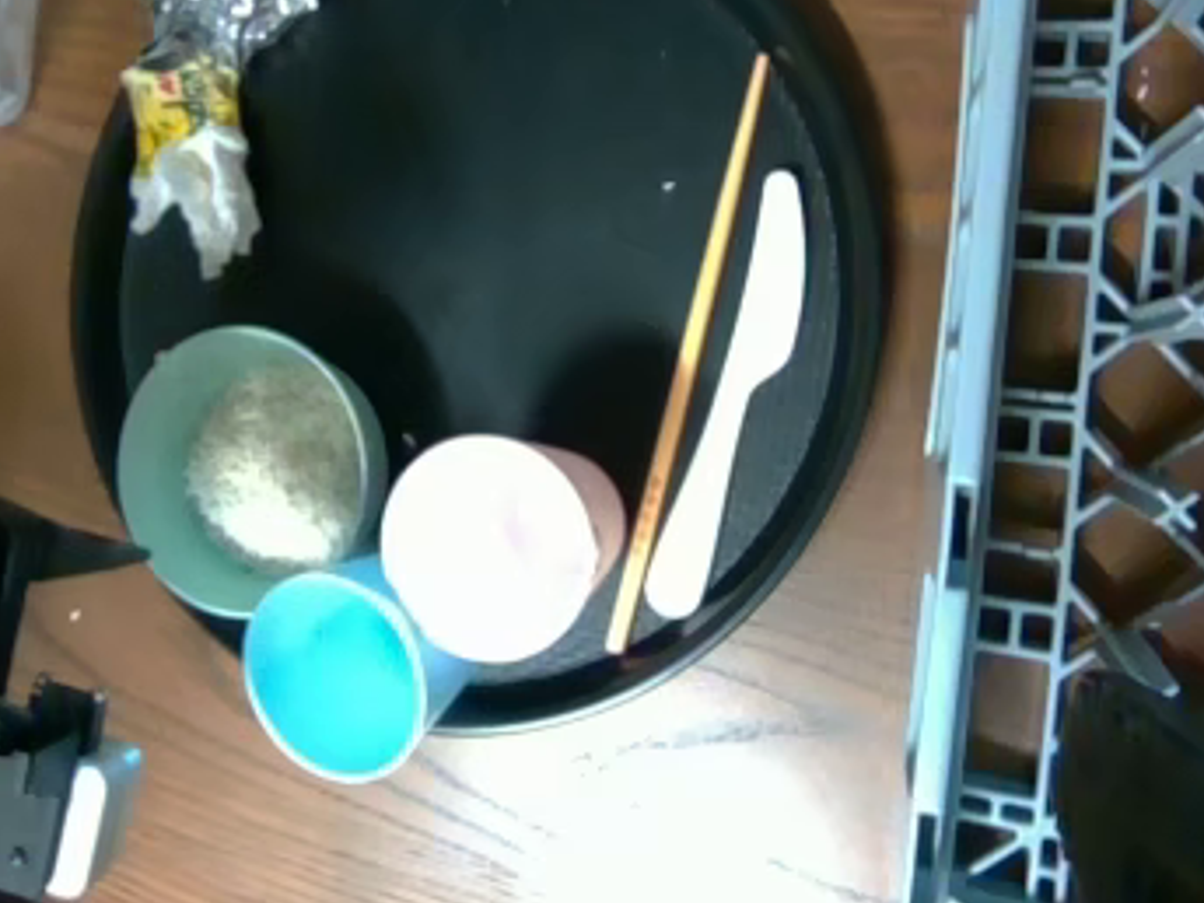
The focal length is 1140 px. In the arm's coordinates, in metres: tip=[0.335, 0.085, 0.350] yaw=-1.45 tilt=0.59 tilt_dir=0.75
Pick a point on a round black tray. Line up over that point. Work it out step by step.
Round black tray: pixel (495, 103)
Going straight down, the gripper lands at: (828, 491)
Gap right in the picture ≈ -0.135 m
Gap up in the picture ≈ 0.157 m
Picture right, in the arm's axes = (cos(yaw), sin(yaw)) = (cos(-1.45), sin(-1.45)) = (0.121, -0.993)
Picture up, in the arm's axes = (-sin(yaw), cos(yaw)) = (0.993, 0.121)
Move = gap right × picture right + gap up × picture up = -0.135 × (0.121, -0.993) + 0.157 × (0.993, 0.121) = (0.140, 0.153) m
New position = tip + move = (0.335, 0.085) + (0.140, 0.153) = (0.475, 0.238) m
Distance to move = √(0.140² + 0.153²) = 0.207 m
Lined up before the move (within 0.02 m)? 0.207 ≥ 0.02, so no
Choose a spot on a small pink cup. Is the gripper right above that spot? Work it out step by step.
Small pink cup: pixel (502, 523)
Going straight down, the gripper lands at: (828, 491)
Gap right in the picture ≈ -0.100 m
Gap up in the picture ≈ -0.010 m
Picture right, in the arm's axes = (cos(yaw), sin(yaw)) = (cos(-1.45), sin(-1.45)) = (0.121, -0.993)
Picture up, in the arm's axes = (-sin(yaw), cos(yaw)) = (0.993, 0.121)
Move = gap right × picture right + gap up × picture up = -0.100 × (0.121, -0.993) + (-0.010) × (0.993, 0.121) = (-0.022, 0.098) m
New position = tip + move = (0.335, 0.085) + (-0.022, 0.098) = (0.313, 0.183) m
Distance to move = √((-0.022)² + 0.098²) = 0.100 m
Lined up (within 0.02 m)? 0.100 ≥ 0.02, so no
